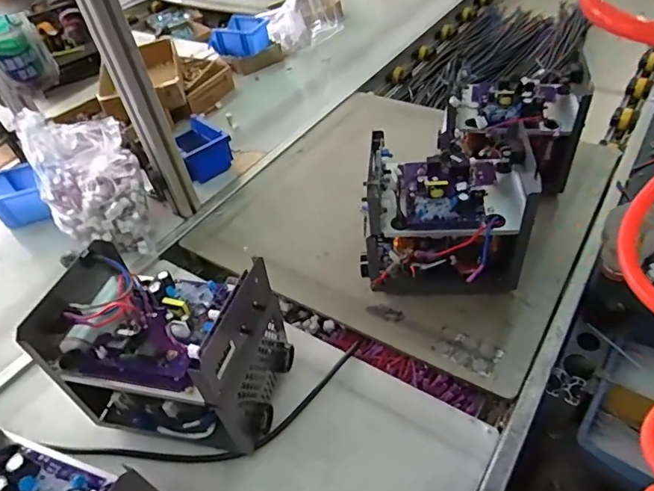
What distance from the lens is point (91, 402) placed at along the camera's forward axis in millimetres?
588

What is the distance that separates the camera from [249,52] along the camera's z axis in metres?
1.27

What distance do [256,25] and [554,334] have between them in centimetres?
109.0

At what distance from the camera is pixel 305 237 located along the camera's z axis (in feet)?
2.66

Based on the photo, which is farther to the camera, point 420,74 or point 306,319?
point 420,74

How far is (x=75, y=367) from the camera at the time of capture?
0.52m

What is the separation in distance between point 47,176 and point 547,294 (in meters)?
0.79

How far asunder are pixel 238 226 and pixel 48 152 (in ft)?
1.04

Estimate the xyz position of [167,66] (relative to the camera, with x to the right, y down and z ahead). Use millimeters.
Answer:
(-394, -443, 1212)

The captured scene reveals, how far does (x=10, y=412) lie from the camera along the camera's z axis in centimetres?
67.0

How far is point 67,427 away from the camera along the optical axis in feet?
2.08

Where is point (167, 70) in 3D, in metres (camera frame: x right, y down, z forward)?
(-0.395, -0.435, 1.215)

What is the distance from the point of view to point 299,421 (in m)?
0.57

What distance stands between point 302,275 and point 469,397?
30.4 centimetres

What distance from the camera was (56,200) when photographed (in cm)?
77.8

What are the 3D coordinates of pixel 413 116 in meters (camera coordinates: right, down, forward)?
(0.188, -0.275, 1.017)

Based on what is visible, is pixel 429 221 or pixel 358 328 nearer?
pixel 429 221

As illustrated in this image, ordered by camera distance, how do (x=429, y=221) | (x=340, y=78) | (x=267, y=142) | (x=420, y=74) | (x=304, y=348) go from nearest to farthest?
1. (x=429, y=221)
2. (x=304, y=348)
3. (x=267, y=142)
4. (x=420, y=74)
5. (x=340, y=78)

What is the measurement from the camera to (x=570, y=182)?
30.86 inches

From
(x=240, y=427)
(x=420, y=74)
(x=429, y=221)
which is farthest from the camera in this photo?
(x=420, y=74)

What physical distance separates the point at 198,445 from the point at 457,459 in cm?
30.5

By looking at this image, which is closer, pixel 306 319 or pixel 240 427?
pixel 240 427

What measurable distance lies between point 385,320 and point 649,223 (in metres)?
0.38
